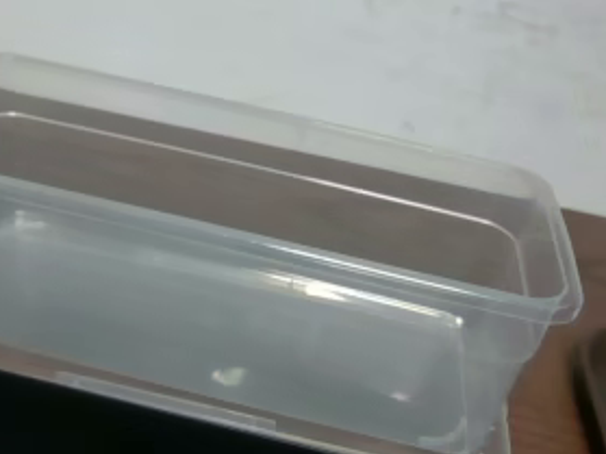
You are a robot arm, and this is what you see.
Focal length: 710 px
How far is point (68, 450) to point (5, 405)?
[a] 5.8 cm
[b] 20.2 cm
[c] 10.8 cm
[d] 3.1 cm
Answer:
d
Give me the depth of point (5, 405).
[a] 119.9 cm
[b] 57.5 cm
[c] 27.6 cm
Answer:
c
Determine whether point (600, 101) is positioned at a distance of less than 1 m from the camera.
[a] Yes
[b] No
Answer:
a
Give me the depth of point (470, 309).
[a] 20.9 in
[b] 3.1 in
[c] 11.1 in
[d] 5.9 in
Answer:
c
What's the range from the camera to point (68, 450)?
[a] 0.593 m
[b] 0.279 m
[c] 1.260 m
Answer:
b
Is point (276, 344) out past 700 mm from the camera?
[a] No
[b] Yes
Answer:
a
